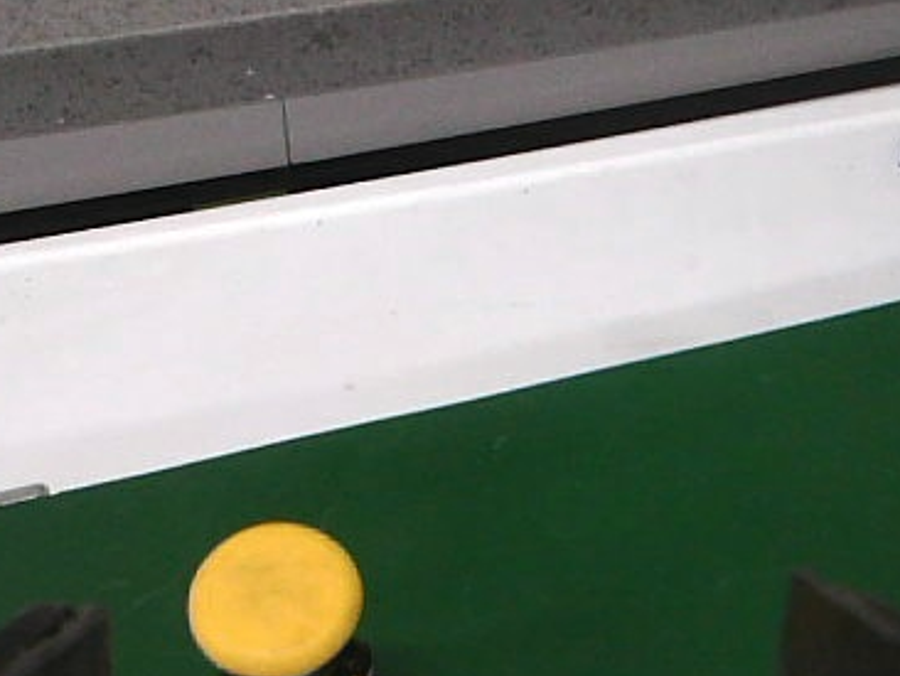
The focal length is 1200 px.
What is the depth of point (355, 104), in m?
0.52
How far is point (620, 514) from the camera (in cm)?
36.2
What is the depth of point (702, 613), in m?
0.34
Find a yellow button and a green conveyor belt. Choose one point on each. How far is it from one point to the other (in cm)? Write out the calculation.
Yellow button: pixel (276, 593), depth: about 26.9 cm
Green conveyor belt: pixel (576, 549), depth: about 35.5 cm
Offset across the image: about 7.7 cm
Depth offset = 35.5 - 26.9 = 8.6 cm
Total distance = sqrt(offset across the image^2 + depth offset^2) = sqrt(7.7^2 + 8.6^2) = 11.5 cm
